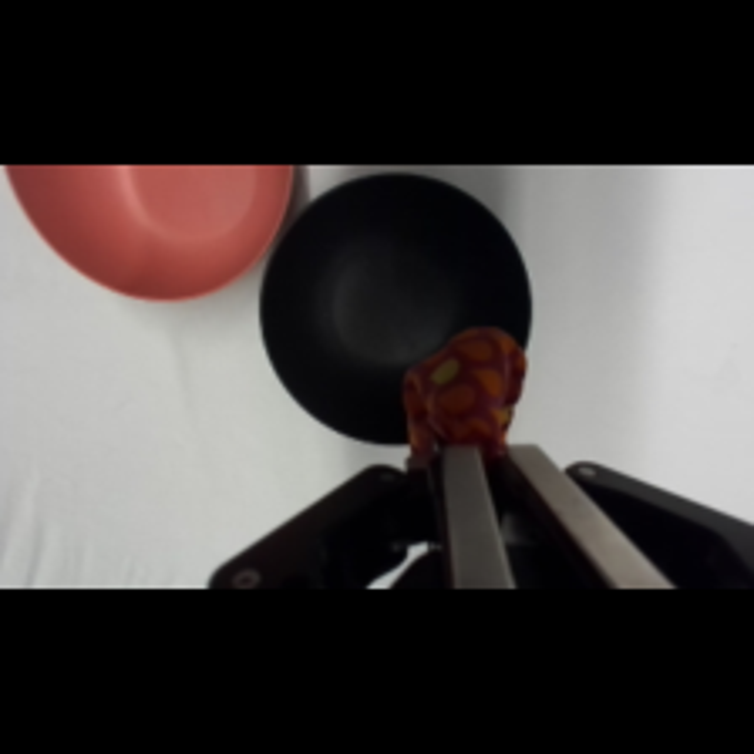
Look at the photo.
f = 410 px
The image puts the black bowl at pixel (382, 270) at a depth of 31.0 cm.
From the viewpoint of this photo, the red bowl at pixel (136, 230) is 30.3 cm away.
